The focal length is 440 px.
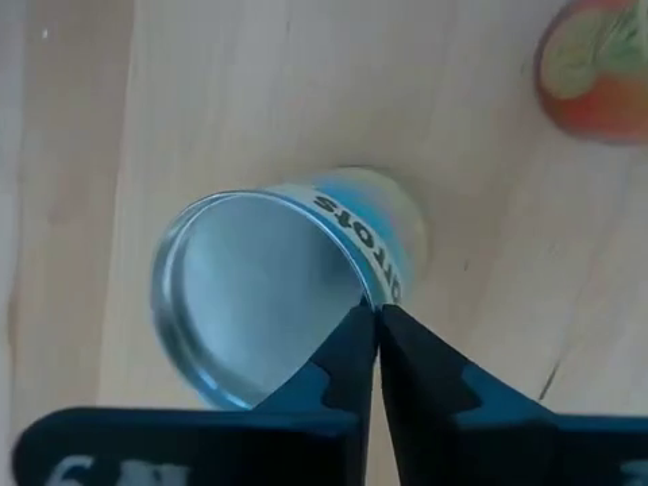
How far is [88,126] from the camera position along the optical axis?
0.209 meters

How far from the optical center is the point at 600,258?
0.212 meters

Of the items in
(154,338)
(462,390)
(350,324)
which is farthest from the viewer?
(154,338)

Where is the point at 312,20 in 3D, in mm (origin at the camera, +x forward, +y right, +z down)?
(193, -5, -98)

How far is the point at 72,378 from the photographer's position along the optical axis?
242mm

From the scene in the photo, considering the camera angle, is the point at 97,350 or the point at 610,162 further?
the point at 97,350

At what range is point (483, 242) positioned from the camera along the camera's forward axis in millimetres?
213

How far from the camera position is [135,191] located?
21.6 cm

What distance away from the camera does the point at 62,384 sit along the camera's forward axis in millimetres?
244

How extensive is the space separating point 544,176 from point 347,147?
9.4cm

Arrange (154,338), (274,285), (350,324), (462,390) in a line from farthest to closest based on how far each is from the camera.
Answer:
(154,338) > (274,285) > (350,324) > (462,390)

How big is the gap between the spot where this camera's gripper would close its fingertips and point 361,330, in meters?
0.022

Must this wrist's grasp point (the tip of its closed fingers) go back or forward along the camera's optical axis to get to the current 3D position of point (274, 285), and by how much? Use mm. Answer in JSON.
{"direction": "forward", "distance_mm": 18}

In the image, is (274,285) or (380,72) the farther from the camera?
(380,72)

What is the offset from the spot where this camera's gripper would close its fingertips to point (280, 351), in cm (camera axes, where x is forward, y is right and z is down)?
(2.0, -2.5, 1.2)

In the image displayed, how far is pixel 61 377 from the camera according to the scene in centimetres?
24.3

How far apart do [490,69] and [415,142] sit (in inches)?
1.79

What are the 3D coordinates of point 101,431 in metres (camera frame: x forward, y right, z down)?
(0.035, -0.018, 0.015)

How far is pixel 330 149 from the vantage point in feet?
0.676

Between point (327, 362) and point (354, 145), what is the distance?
0.487 ft

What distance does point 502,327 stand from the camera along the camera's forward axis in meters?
0.223

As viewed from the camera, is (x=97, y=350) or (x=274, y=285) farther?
(x=97, y=350)

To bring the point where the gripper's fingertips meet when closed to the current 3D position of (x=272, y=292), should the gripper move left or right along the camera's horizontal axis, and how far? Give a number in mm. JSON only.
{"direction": "left", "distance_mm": 27}

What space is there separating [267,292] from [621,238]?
0.595ft

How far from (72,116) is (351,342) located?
19.4 cm

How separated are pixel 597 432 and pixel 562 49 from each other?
0.587 feet

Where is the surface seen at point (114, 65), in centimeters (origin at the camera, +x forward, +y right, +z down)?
(20.2, -9.6, -8.2)
